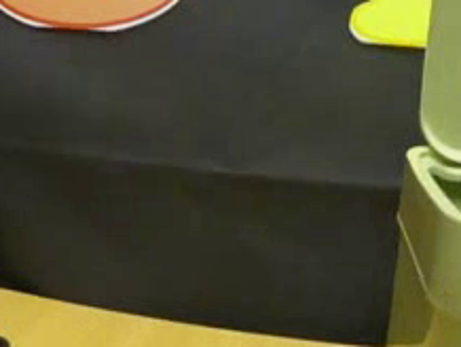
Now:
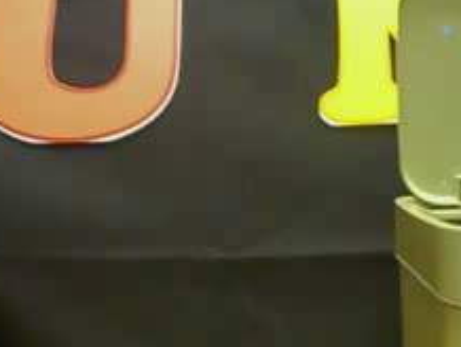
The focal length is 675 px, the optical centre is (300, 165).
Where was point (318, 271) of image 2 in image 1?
[322, 199]
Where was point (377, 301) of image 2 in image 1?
[380, 243]
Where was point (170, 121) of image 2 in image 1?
[183, 15]
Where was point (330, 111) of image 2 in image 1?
[361, 25]
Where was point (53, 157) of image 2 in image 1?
[54, 43]
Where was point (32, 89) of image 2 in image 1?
out of view
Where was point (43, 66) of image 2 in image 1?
out of view
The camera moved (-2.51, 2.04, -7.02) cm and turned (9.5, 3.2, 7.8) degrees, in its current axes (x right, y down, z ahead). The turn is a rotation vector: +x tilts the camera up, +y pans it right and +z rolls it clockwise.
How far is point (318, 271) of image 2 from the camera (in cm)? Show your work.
Match in image 1: (322, 199)
Lens distortion: too large to triangulate
Depth: about 78.7 cm
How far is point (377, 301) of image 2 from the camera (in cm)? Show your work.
Match in image 1: (380, 243)
Lens distortion: too large to triangulate
Depth: about 78.9 cm
